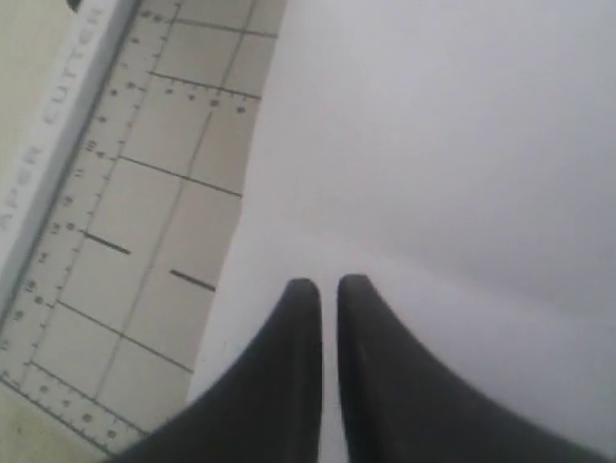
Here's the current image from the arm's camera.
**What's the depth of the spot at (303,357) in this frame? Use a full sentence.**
The distance between the camera and the spot at (303,357) comes out to 3.6 in.

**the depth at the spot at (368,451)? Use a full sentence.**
The image puts the spot at (368,451) at a depth of 2.5 in.

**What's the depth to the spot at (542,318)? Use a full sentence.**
The range from the camera to the spot at (542,318) is 5.3 in.

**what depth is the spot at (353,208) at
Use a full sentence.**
From the lens, the spot at (353,208) is about 6.3 in away.

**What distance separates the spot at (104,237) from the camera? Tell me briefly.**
The spot at (104,237) is at a depth of 7.6 in.

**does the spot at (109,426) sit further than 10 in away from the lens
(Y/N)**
N

